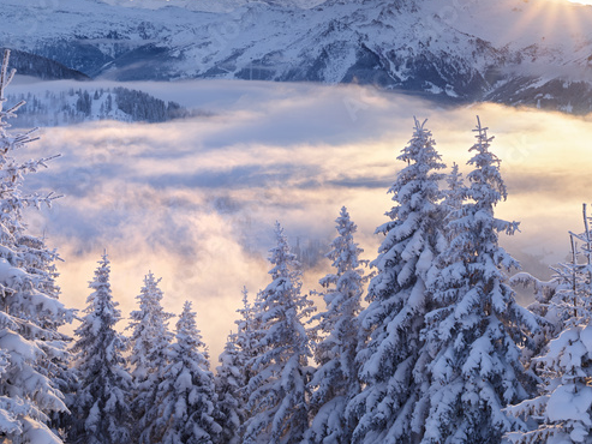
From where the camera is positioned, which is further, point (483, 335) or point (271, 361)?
point (271, 361)

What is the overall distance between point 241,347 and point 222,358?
1395 mm

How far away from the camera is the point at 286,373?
2935 centimetres

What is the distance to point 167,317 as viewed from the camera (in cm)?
3895

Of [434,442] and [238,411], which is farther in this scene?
[238,411]

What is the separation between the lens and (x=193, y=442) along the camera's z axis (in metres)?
33.6

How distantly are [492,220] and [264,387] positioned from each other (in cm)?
1122

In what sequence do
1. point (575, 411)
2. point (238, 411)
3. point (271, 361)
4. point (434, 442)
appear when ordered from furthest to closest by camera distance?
1. point (238, 411)
2. point (271, 361)
3. point (434, 442)
4. point (575, 411)

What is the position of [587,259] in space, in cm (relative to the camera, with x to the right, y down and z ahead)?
(542, 70, 1565)

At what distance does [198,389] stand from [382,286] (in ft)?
39.0

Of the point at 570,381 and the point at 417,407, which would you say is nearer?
the point at 570,381

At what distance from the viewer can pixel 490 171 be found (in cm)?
2296

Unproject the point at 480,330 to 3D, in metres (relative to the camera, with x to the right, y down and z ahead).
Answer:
(4.90, 2.88, 22.30)

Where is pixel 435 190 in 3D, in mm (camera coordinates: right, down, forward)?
(3976, -892, 24339)

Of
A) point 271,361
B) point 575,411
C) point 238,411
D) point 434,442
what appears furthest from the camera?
point 238,411

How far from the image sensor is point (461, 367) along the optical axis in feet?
71.3

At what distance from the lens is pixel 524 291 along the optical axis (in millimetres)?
25285

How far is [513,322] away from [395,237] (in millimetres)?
4089

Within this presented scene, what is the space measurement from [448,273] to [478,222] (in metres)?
1.67

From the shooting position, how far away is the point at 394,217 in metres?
25.1

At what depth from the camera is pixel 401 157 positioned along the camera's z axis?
80.1 feet

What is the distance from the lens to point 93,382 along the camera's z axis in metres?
34.7

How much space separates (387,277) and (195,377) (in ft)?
40.0
